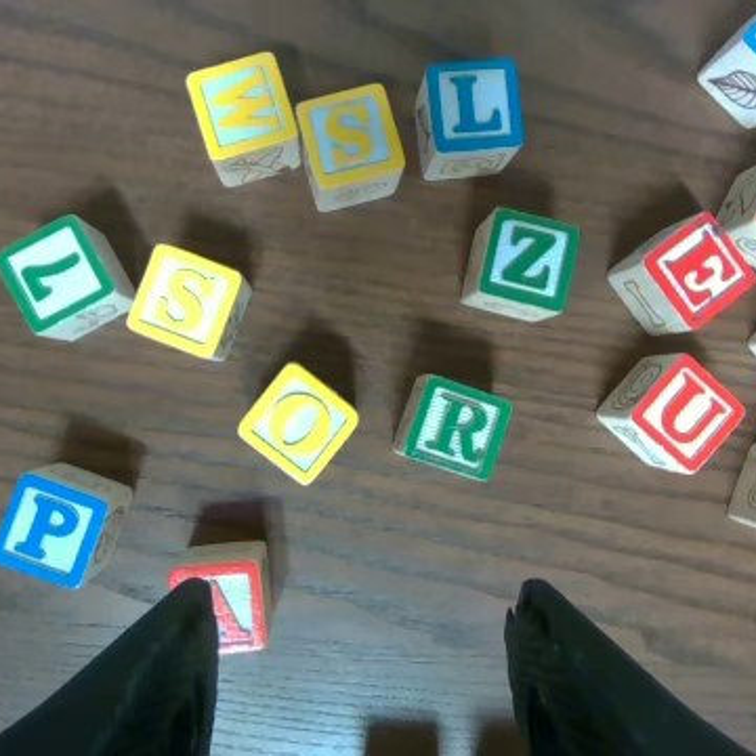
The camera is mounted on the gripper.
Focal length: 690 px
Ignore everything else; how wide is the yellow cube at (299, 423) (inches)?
1.1 in
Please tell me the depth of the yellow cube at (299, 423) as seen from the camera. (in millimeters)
219 mm
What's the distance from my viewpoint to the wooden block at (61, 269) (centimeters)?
21.6 cm
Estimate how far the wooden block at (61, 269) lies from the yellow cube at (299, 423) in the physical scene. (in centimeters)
9.0 cm
